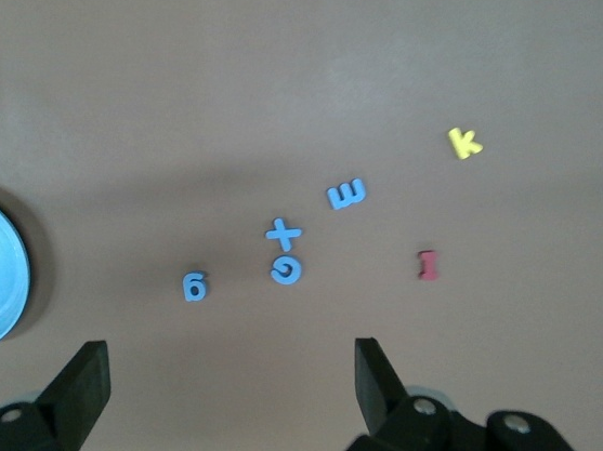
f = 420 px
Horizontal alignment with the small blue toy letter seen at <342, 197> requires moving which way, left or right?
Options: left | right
right
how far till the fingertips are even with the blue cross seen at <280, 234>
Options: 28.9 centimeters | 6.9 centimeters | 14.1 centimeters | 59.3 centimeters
28.9 centimeters
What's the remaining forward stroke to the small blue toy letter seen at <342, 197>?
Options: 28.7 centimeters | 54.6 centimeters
28.7 centimeters
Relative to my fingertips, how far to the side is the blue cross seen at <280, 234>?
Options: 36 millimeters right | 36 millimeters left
36 millimeters right
